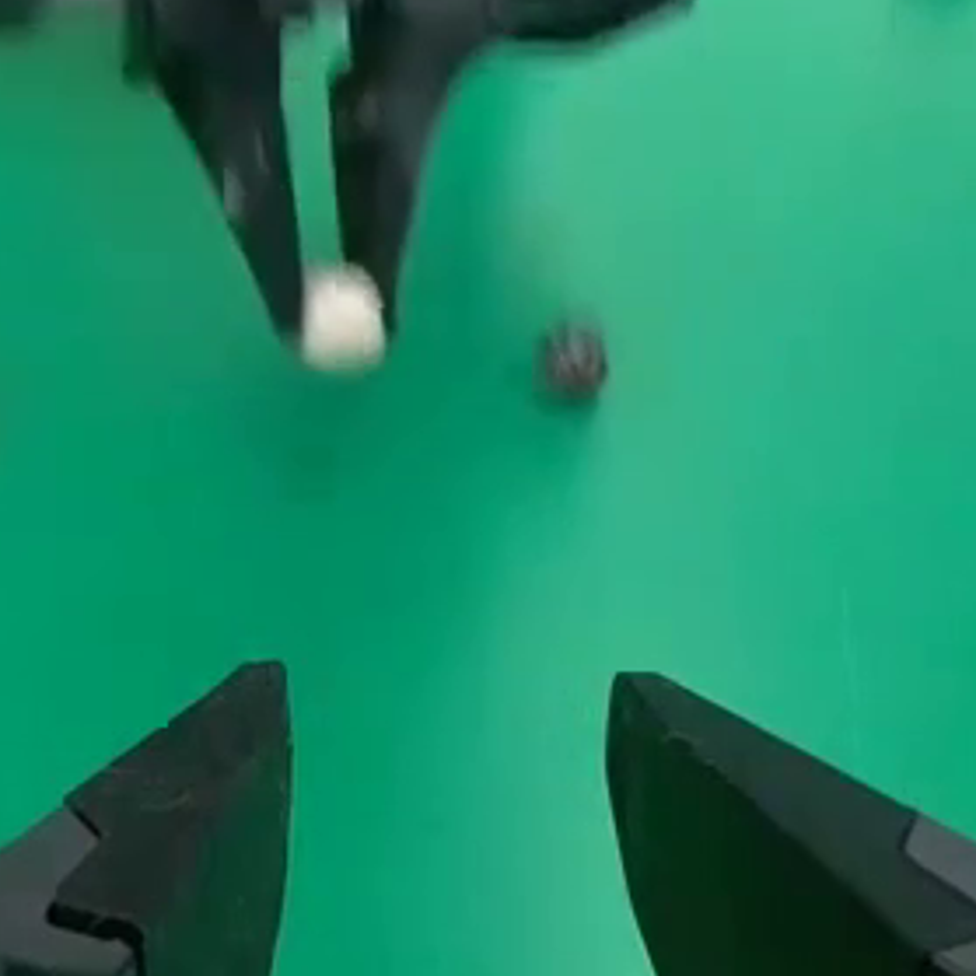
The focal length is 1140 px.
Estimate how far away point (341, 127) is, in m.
0.270
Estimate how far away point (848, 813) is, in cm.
7.3
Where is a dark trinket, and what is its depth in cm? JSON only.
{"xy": [571, 358], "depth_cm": 32.0}
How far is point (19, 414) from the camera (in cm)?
33.1
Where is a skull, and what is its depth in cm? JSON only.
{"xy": [337, 320], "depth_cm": 26.9}
